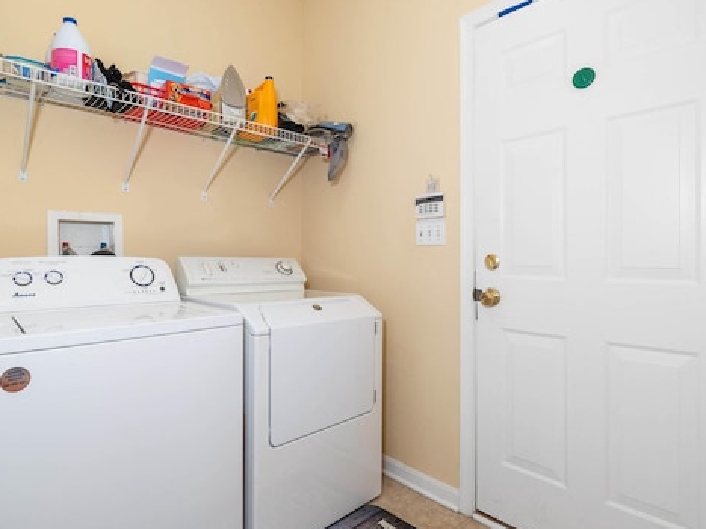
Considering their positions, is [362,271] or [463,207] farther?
[362,271]

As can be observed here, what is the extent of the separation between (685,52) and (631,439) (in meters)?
1.23

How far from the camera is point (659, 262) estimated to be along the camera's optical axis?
116 cm

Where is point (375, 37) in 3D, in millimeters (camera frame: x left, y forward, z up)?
(-133, 2086, 1185)

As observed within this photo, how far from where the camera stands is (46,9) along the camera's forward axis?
1.77 metres

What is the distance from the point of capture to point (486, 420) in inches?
64.4

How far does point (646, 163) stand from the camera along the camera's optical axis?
46.8 inches

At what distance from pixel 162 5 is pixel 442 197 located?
1659mm

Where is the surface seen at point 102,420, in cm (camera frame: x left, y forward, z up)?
(67, 117, -43)

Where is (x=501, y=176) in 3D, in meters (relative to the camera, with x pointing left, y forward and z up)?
(-0.61, 1.57, 0.36)

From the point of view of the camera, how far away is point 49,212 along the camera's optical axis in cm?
180

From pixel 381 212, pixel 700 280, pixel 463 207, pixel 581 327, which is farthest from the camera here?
pixel 381 212

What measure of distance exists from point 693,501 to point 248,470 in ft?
4.71

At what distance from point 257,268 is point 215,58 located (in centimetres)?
115

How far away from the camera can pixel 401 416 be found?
198 centimetres

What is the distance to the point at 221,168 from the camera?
2.27 metres

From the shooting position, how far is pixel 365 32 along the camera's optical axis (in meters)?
2.15

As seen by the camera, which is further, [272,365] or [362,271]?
[362,271]

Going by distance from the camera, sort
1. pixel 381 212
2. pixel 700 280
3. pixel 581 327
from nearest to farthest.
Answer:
pixel 700 280 < pixel 581 327 < pixel 381 212

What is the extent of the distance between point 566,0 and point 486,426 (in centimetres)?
167

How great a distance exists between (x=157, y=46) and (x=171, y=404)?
1707 mm

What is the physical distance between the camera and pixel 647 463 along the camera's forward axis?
3.90ft

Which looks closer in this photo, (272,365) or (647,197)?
(647,197)
